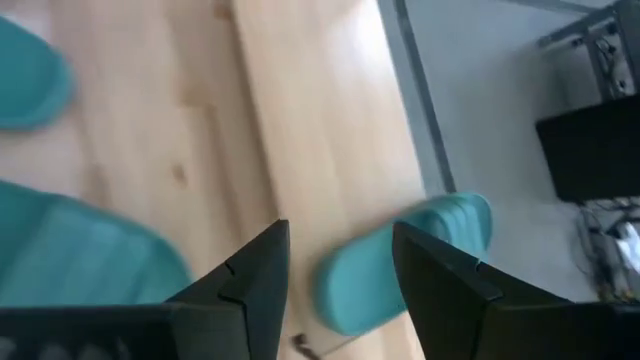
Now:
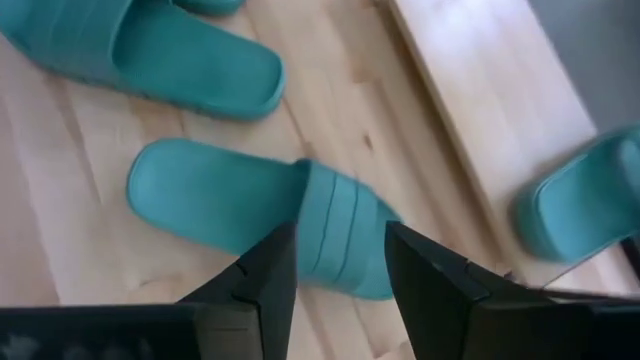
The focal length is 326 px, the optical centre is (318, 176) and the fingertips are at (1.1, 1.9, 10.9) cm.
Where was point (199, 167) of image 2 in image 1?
out of view
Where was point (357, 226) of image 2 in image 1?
[110, 275]
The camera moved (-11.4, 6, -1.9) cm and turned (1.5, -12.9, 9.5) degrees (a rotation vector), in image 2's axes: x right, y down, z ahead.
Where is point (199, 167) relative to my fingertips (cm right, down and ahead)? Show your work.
Same point in image 1: out of view, so can't triangulate
Estimated depth ≈ 27.2 cm
Right of the camera = (x − centre x) × depth / focal length = (199 − 318) × 27.2 / 326 = -9.9 cm
Down from the camera = (y − centre y) × depth / focal length = (167 − 176) × 27.2 / 326 = -0.8 cm
From the fingertips = (right, down, depth) − fingertips = (-9.9, -0.8, 27.2) − (1.1, 1.9, 10.9) = (-11.0, -2.7, 16.3) cm
Between the fingers? no
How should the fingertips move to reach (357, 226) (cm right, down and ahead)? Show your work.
Same point in image 1: (110, 275)
Lens distortion: small
Corrected for the turn = (110, 275) rotated by (-1.5, 12.9, -9.5) degrees = (217, 298)
Parallax in x = 217 − 357 = -140 px
Pixels from centre = 217 − 318 = -101 px
Depth = (focal length × move right − pixels from centre × move ahead) / parallax = (326 × (-11.4) − (-101) × (-1.9)) / (-140) = (-3716.4 − 191.9) / (-140) = -3908.3 / (-140) = 27.9 cm
Right of the camera = (x − centre x) × depth / focal length = (357 − 318) × 27.9 / 326 = 3.3 cm
Down from the camera = (y − centre y) × depth / focal length = (226 − 176) × 27.9 / 326 = 4.3 cm
From the fingertips = (right, down, depth) − fingertips = (3.3, 4.3, 27.9) − (1.1, 1.9, 10.9) = (2.2, 2.4, 17.0) cm
Between the fingers? no
